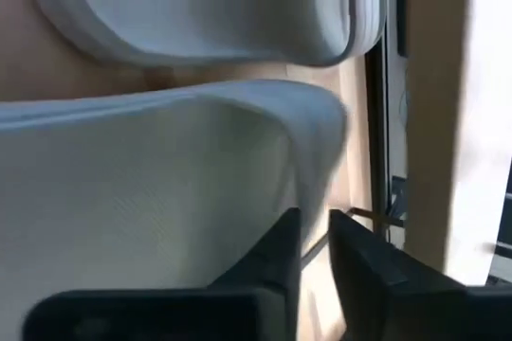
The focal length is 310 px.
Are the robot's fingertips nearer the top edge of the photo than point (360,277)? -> yes
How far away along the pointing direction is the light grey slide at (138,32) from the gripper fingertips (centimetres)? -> around 3.7 cm
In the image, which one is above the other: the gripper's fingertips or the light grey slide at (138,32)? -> the light grey slide at (138,32)
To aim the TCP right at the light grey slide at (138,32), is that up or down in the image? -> up
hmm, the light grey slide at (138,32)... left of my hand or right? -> left
